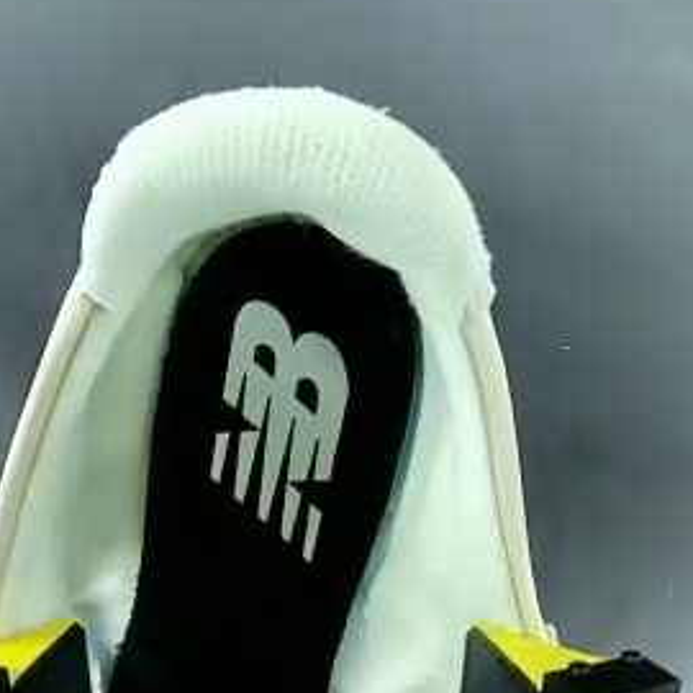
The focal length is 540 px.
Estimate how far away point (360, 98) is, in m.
0.151
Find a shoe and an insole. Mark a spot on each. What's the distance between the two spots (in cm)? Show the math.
Shoe: pixel (263, 483), depth ≈ 12.7 cm
Insole: pixel (291, 363), depth ≈ 12.2 cm
Gap across the image ≈ 2.9 cm
Depth gap = 12.7 - 12.2 = 0.5 cm
Distance = √(gap across the image² + depth gap²) = √(2.9² + 0.5²) = 2.9 cm
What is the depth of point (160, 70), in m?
0.149
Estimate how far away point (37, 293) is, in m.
0.159
